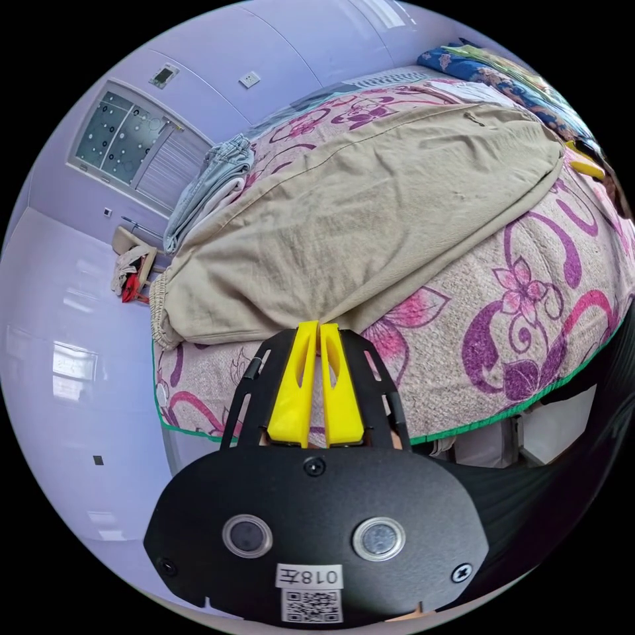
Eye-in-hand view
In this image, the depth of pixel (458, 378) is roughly 15.8 centimeters.
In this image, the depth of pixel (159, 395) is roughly 39.3 centimeters.
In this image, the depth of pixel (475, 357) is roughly 15.1 centimeters.
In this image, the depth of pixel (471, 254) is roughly 16.6 centimeters.
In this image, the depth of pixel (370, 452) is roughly 4.9 centimeters.
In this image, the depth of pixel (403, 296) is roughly 19.0 centimeters.
